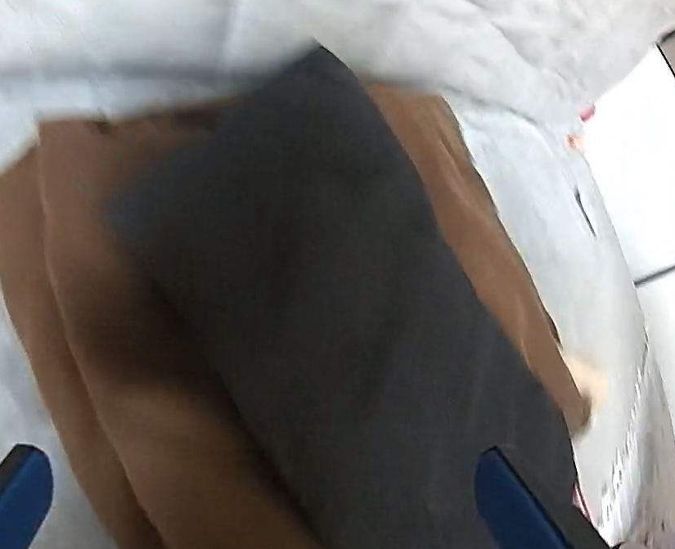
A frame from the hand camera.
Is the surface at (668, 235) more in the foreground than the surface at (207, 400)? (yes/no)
No.
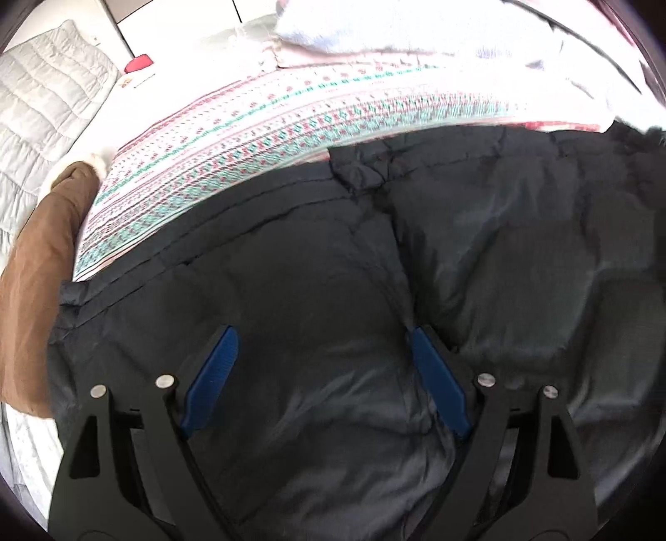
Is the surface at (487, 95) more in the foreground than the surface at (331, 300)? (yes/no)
No.
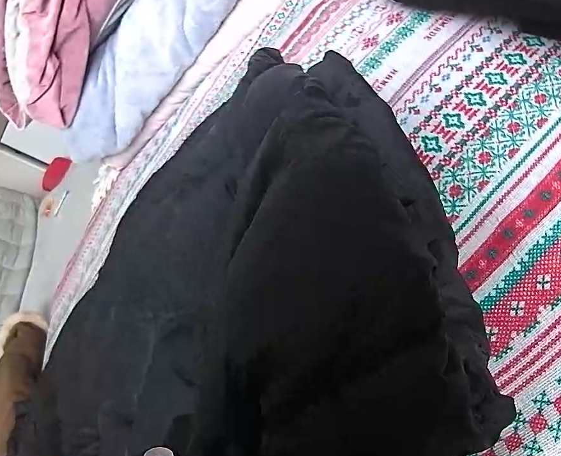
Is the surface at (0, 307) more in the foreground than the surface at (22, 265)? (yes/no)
Yes.
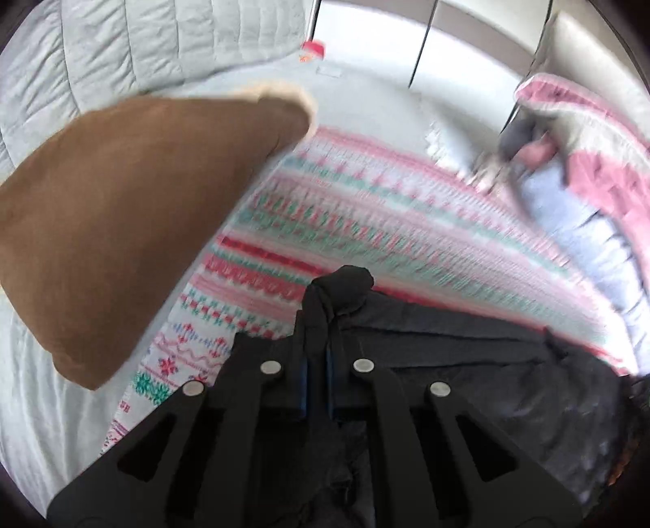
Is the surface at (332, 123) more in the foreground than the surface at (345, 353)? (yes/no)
No.
